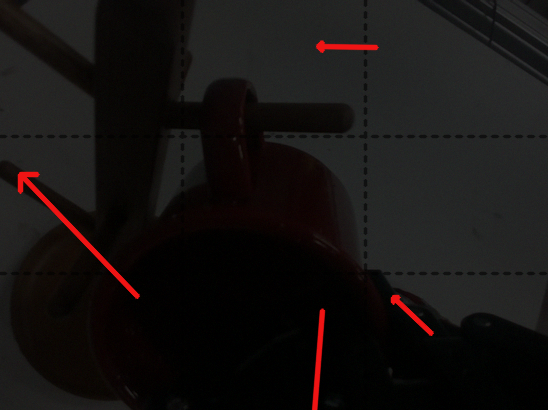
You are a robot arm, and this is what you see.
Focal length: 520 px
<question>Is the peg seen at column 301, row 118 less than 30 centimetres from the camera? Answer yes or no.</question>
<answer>Yes</answer>
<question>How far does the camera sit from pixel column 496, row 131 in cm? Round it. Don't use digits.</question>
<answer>Sixty-one centimetres</answer>
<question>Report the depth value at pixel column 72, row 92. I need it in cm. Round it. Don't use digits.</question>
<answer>Forty-seven centimetres</answer>
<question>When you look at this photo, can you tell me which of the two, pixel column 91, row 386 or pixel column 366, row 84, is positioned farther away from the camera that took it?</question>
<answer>Pixel column 366, row 84</answer>
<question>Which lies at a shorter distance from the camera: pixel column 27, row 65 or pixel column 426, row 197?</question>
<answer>Pixel column 27, row 65</answer>
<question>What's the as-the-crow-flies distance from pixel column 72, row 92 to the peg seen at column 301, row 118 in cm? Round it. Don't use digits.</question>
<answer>Thirty-seven centimetres</answer>
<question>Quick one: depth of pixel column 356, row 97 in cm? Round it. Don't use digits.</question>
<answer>Fifty-seven centimetres</answer>
